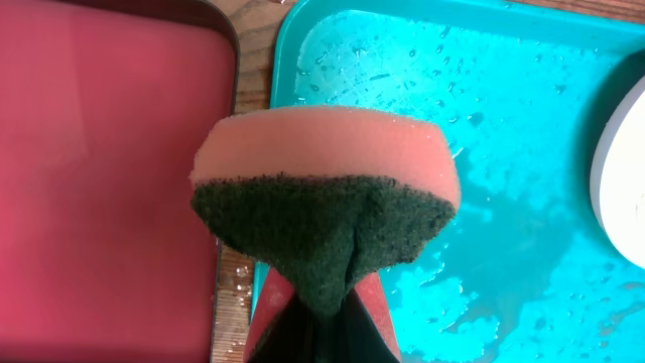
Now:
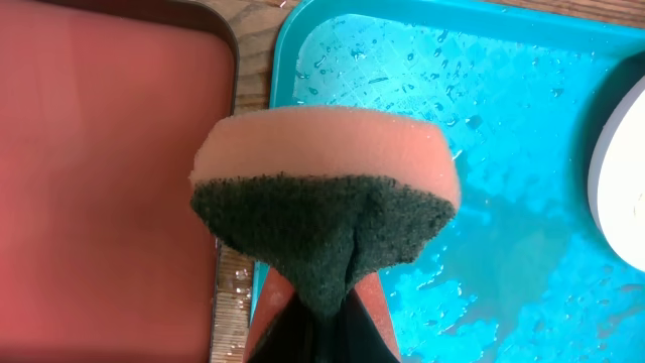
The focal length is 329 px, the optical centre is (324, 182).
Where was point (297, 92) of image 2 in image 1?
[298, 88]
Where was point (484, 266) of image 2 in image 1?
[485, 264]
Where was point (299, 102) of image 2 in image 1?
[300, 98]
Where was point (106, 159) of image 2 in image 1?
[106, 156]
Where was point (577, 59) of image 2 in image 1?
[581, 56]
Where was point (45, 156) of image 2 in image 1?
[45, 153]
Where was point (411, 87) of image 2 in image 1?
[413, 83]
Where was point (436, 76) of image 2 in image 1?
[438, 72]
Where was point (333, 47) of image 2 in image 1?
[334, 44]
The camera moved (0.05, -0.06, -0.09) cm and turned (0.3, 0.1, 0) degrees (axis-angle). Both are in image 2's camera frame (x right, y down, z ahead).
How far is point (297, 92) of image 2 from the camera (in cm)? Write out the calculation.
Same point in image 1: (298, 88)
Lens distortion: small
Corrected for the turn = (298, 88) rotated by (-0.3, -0.1, 0) degrees = (297, 90)
Disparity in y = 90 - 92 = -2 px, too small to triangulate
Depth by eye ≈ 21.8 cm
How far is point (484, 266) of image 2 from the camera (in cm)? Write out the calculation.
Same point in image 1: (485, 264)
Lens distortion: small
Corrected for the turn = (485, 264) rotated by (-0.3, -0.1, 0) degrees = (485, 266)
Disparity in x = 485 - 484 = 1 px, too small to triangulate
Depth by eye ≈ 26.1 cm
